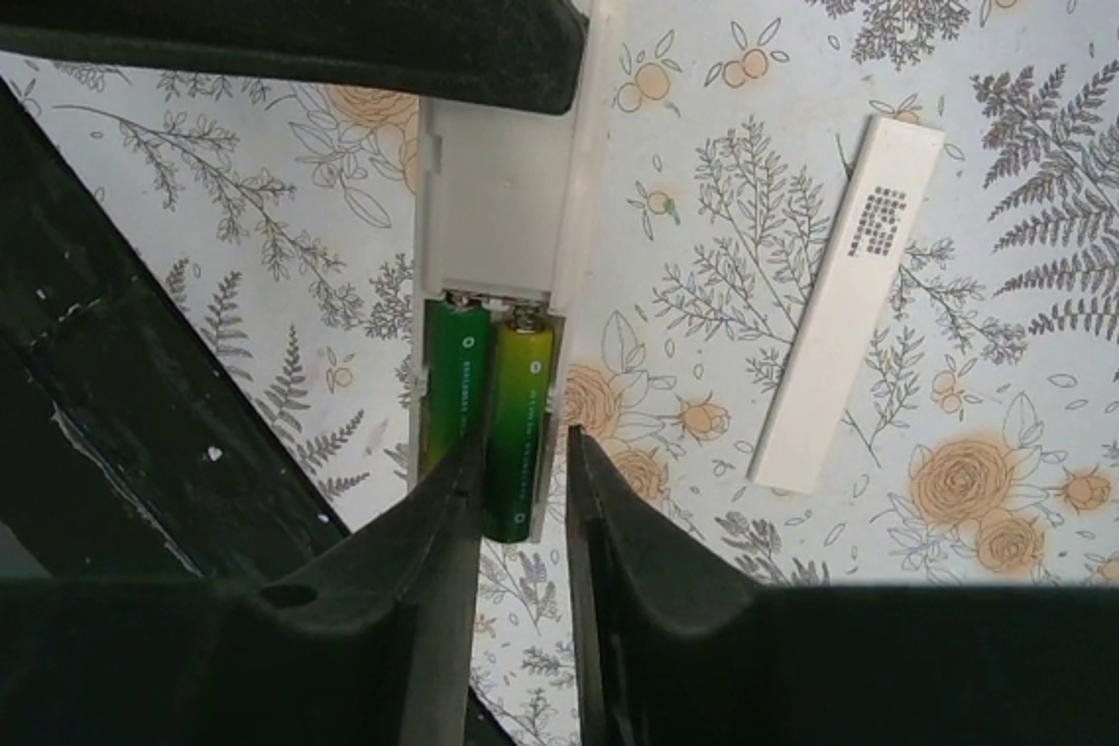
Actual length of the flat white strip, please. About 151 mm
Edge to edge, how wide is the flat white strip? About 28 mm
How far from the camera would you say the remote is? About 122 mm
